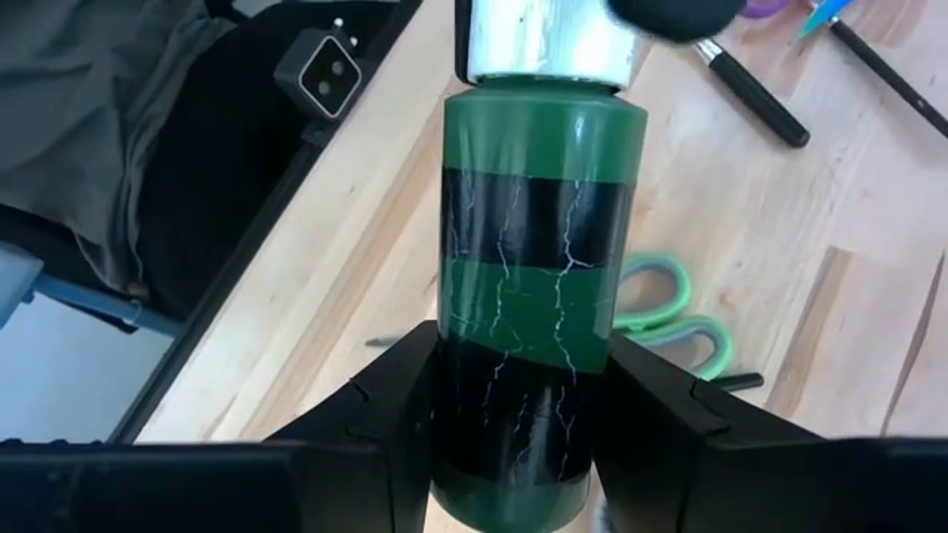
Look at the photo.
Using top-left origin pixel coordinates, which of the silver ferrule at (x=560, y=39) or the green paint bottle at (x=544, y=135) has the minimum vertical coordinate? The silver ferrule.
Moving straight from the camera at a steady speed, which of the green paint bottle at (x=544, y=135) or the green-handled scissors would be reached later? The green-handled scissors.
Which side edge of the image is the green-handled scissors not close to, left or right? Left.
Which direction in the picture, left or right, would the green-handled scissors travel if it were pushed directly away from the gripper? Right.
